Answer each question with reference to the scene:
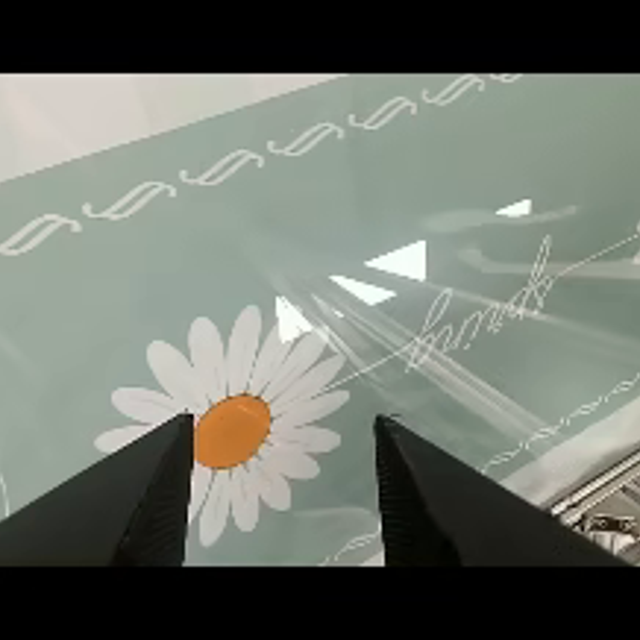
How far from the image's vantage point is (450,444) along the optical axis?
39.3 cm

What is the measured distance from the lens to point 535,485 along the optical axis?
46.1cm

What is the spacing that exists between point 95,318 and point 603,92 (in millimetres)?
257

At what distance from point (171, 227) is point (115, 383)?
2.47 inches

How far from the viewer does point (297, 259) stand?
0.283 m

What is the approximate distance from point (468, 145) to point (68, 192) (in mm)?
171

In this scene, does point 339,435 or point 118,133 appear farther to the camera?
point 339,435

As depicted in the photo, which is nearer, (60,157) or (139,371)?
(60,157)

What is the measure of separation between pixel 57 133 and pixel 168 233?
5.1cm

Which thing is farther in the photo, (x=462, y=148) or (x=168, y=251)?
(x=462, y=148)

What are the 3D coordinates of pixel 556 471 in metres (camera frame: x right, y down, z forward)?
(0.155, 0.100, 0.467)

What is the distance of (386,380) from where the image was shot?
342 mm

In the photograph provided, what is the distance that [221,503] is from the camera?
316mm

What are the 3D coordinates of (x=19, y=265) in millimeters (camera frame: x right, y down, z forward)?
(-97, -18, 224)

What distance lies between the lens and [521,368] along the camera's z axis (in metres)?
0.399

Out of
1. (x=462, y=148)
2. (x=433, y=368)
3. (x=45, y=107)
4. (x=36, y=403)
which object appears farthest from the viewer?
(x=433, y=368)

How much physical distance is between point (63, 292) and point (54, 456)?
66mm

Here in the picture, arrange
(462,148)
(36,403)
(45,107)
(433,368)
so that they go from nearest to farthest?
(45,107) < (36,403) < (462,148) < (433,368)

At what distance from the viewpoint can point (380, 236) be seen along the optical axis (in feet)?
0.991

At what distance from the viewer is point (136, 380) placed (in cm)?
26.5

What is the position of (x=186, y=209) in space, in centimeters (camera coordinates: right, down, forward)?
(-4.7, -3.9, 24.8)

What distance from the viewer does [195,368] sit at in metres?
0.278

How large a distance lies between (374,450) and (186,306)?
14.2cm
